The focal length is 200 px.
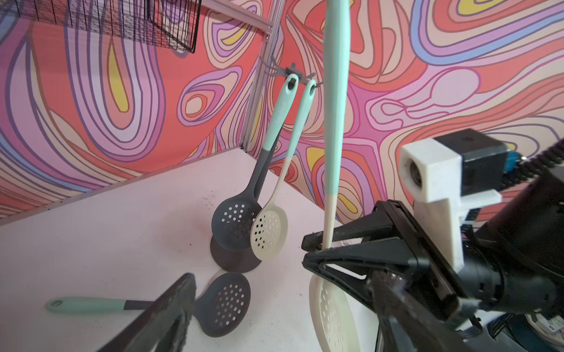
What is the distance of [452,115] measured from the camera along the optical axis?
1.697ft

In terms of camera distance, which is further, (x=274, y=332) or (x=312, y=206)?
(x=312, y=206)

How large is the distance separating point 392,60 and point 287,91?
0.47m

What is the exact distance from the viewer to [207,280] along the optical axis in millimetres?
425

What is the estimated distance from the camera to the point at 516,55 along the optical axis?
432 millimetres

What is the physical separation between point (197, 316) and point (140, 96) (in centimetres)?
49.8

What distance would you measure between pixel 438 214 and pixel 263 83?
78.0 centimetres

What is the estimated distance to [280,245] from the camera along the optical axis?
0.45 m

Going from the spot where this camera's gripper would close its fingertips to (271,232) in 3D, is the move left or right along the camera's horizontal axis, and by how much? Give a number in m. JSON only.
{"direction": "left", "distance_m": 0.026}

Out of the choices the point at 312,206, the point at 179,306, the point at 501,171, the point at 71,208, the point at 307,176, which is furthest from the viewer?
the point at 307,176

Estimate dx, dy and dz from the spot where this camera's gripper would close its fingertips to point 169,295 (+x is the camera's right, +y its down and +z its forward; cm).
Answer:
(-4.5, -0.5, -1.8)

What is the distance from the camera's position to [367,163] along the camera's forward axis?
0.67 metres

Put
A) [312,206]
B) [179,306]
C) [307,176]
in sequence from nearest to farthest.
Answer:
1. [179,306]
2. [312,206]
3. [307,176]

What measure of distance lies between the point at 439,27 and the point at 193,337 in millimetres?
828

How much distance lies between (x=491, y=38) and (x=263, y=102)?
2.245ft

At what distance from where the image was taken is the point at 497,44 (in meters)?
0.44

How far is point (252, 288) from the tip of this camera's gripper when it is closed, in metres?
0.40

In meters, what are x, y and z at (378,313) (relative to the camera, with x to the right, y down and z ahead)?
(0.043, 0.060, 0.089)

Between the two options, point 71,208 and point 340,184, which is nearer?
point 71,208

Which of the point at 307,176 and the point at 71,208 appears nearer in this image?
the point at 71,208

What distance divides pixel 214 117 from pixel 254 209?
0.46 metres

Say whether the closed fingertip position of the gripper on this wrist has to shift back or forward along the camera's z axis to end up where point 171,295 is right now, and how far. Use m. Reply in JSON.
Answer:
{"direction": "back", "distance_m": 0.018}

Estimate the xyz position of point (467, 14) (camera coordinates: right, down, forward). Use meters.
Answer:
(0.427, -0.344, 0.455)

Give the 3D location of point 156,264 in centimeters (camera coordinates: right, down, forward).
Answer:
(-26.8, 18.1, 41.4)

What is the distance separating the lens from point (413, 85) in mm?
544

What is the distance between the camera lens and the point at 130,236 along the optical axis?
438 millimetres

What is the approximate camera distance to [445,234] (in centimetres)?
14.2
